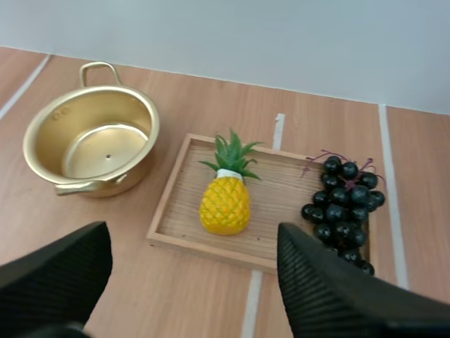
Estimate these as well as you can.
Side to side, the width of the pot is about sixteen centimetres.
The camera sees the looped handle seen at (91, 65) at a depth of fifty-seven centimetres.
